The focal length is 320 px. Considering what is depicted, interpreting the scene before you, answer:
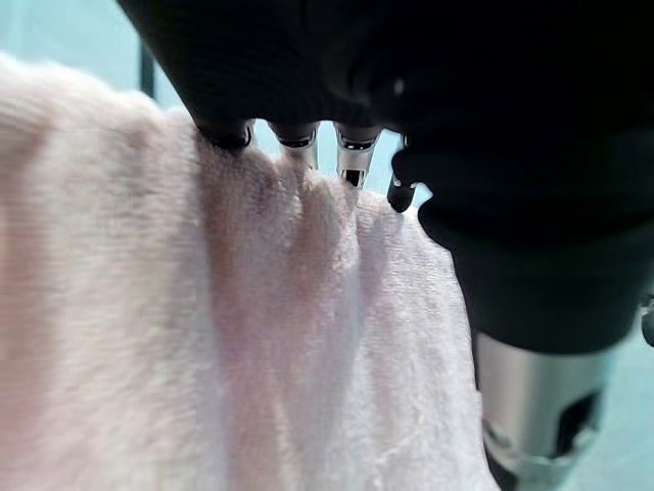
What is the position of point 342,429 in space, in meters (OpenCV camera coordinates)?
(0.004, 0.075, 0.146)

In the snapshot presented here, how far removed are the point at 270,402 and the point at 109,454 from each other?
0.055 metres

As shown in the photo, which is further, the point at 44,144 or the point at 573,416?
the point at 44,144

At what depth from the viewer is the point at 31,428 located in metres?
0.100

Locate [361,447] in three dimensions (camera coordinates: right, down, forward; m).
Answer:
(0.013, 0.085, 0.149)

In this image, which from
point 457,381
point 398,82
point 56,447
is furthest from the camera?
point 457,381

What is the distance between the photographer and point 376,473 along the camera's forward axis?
15.0 centimetres

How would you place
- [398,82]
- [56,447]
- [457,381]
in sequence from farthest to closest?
[457,381], [56,447], [398,82]

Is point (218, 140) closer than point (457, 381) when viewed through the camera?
Yes

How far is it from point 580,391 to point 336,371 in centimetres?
10.3

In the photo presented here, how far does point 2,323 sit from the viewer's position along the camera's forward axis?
10.2 cm

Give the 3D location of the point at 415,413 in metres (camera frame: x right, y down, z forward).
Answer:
(0.042, 0.077, 0.165)

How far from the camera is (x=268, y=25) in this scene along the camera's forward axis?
5.4 cm

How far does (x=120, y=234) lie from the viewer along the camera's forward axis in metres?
0.119

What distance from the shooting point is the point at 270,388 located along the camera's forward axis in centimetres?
13.6

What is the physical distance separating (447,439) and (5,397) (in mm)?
184

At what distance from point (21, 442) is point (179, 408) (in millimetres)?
46

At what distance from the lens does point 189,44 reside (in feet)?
0.201

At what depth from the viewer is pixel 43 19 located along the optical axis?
0.136 metres

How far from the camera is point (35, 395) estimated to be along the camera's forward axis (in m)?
0.102

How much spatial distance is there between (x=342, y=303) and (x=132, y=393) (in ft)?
0.300

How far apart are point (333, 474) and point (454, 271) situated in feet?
0.376

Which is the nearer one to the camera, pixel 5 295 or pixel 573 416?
pixel 573 416
